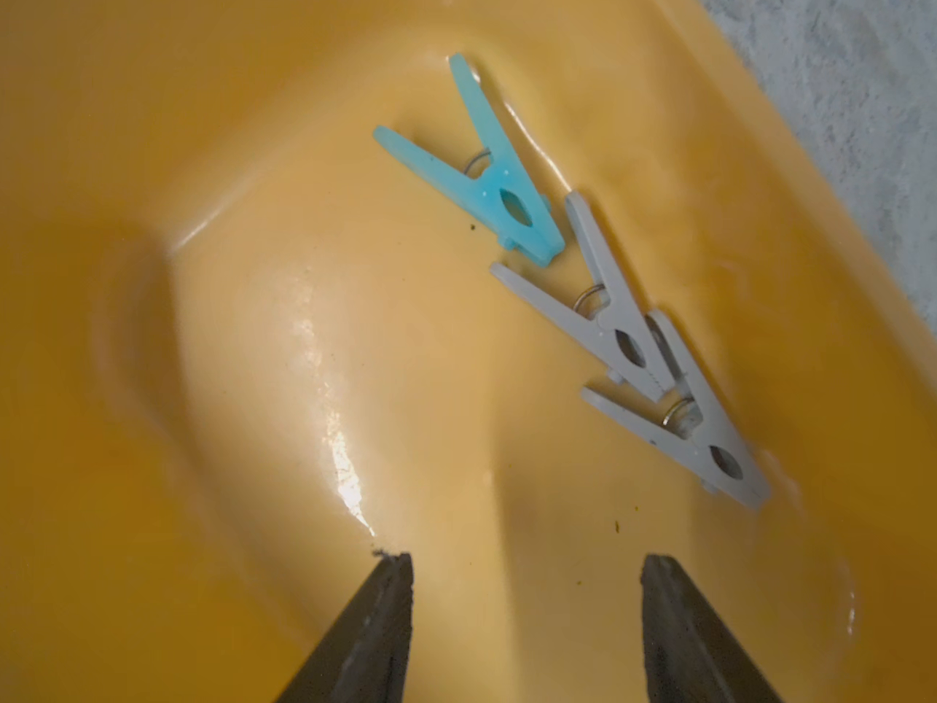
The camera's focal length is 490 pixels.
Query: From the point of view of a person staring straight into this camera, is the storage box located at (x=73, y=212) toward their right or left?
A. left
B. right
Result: B
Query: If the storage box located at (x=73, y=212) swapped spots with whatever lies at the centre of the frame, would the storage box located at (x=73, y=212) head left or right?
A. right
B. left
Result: A
